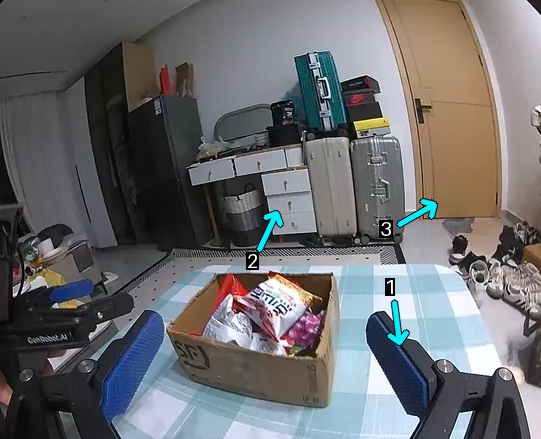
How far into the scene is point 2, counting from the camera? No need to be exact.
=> The depth is 2.1 m.
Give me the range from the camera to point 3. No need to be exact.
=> Approximately 2.1 m.
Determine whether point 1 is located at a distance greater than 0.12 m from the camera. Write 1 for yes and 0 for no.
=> 0
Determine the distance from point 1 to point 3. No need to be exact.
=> About 2.5 m.
